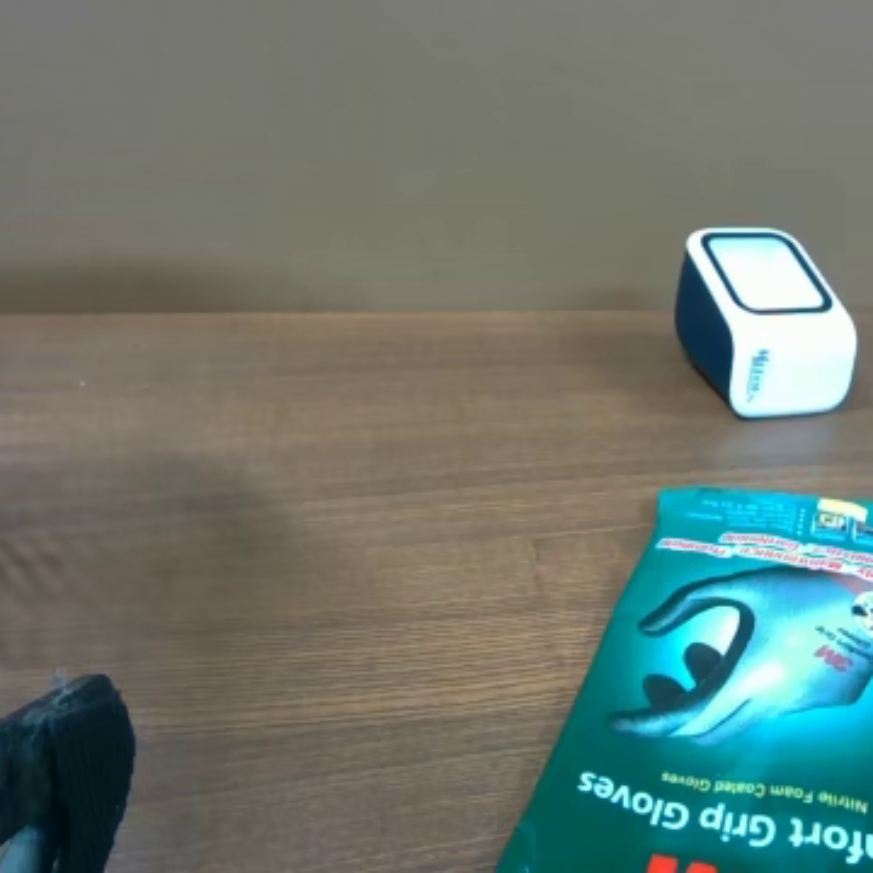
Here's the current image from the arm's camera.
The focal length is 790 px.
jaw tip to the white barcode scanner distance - 42.7 cm
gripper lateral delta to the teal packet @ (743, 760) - 6.9 cm right
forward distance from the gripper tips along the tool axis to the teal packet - 11.9 cm
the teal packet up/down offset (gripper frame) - 14.1 cm down
